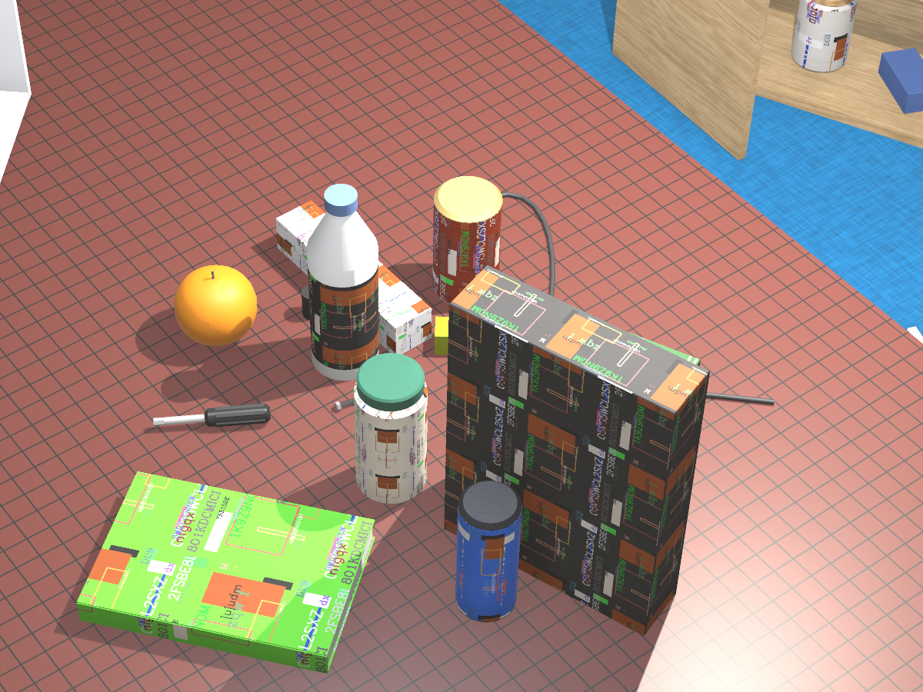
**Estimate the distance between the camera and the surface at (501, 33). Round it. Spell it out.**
eight feet

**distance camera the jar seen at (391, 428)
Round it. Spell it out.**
six feet

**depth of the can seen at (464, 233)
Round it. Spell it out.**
seven feet

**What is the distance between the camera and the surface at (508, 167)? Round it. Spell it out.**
seven feet

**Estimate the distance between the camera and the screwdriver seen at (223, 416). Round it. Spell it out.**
six feet

